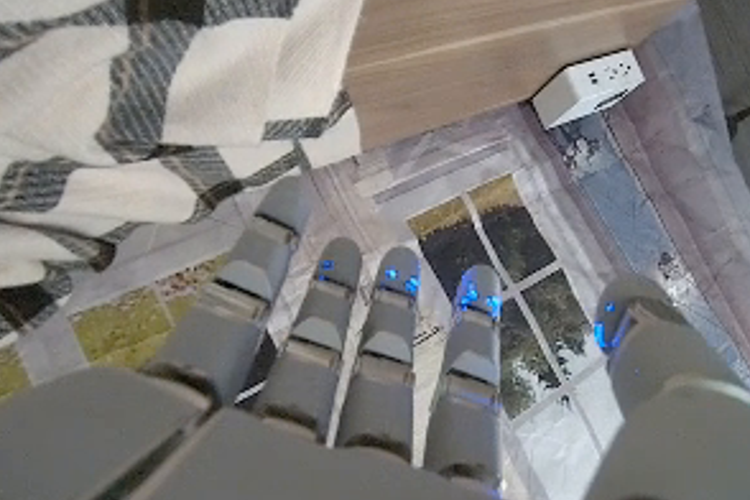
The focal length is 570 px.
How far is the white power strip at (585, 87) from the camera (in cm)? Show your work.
Physical size ≈ 15.8 cm
Opposite edges: (533, 105), (640, 70)
Size in pixels = √((640 − 533)² + (105 − 70)²) = 113 px
Distance = focal length × physical size ÷ size in pixels = 570 × 15.8 ÷ 113 = 79.7 cm
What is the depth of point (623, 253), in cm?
77.9
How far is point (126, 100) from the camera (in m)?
0.326
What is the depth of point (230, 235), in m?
0.563
